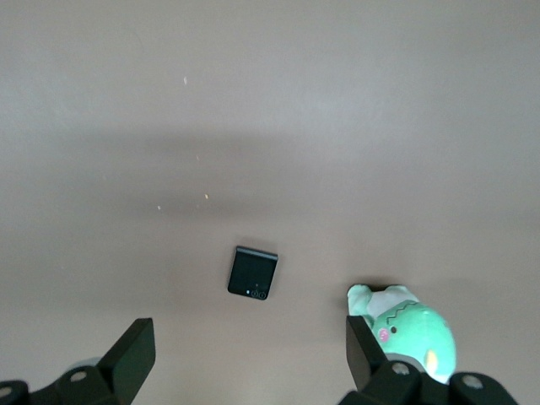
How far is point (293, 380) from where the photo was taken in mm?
613

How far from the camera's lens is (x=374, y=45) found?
47.4 centimetres

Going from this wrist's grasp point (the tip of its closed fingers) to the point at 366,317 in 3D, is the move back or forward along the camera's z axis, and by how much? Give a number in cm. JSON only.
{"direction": "forward", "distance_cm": 32.7}

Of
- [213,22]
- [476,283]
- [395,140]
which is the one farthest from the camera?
[476,283]

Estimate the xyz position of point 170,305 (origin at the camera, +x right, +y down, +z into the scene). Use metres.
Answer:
(-0.181, 0.181, 0.577)

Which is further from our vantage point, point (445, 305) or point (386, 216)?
point (445, 305)

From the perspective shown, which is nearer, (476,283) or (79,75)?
(79,75)

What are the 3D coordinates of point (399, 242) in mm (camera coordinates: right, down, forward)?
(214, 65, 546)

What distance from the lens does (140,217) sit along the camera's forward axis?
0.538 metres

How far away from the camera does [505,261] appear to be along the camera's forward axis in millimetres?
553

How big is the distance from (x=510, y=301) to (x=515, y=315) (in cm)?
2.9

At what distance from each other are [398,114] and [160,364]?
0.605 metres

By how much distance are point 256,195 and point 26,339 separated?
1.656 feet

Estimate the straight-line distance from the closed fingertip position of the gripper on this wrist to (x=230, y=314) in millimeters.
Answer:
443

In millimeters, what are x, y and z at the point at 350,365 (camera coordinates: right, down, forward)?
(34, 71, 141)

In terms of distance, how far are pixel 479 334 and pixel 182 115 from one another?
64.1 cm

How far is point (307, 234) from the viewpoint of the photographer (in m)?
0.544

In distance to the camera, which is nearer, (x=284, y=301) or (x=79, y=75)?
(x=79, y=75)

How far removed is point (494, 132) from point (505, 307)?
31.0 cm

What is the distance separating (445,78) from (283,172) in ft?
0.919

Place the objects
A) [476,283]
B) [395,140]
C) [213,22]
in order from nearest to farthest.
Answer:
[213,22] < [395,140] < [476,283]

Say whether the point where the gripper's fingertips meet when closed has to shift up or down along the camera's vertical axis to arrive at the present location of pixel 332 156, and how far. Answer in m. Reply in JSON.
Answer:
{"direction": "up", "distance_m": 0.134}

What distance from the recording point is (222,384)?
2.022ft

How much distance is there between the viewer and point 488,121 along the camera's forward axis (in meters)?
0.498

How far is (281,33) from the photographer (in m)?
0.470

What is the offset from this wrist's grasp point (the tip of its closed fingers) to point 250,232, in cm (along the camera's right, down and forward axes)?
(-2.5, -1.2, 38.0)

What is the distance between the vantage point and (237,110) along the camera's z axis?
49.7 cm
